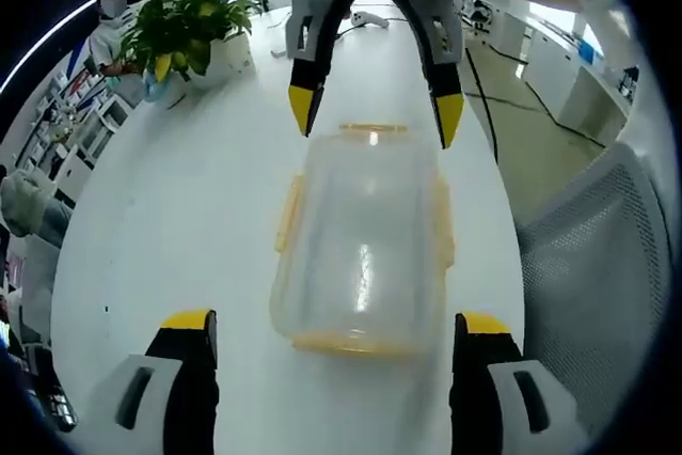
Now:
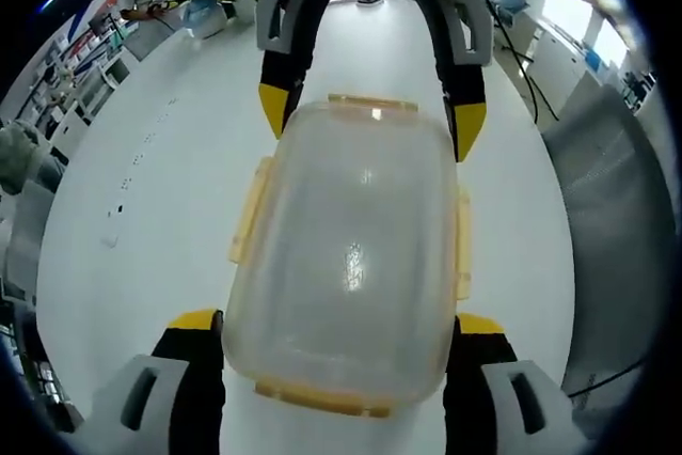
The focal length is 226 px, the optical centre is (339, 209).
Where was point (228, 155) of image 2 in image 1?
[167, 289]
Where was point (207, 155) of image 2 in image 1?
[154, 284]
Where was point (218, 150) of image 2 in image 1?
[160, 281]
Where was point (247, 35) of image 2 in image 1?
[195, 114]
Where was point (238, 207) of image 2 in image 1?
hidden
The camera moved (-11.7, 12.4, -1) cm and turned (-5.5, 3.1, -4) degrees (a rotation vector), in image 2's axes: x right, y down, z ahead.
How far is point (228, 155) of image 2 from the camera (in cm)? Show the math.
Match in image 1: (167, 289)
Lens distortion: too large to triangulate
Depth by eye ≈ 21.7 cm
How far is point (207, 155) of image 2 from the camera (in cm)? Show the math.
Match in image 1: (154, 284)
Lens distortion: too large to triangulate
Depth by eye ≈ 22.0 cm
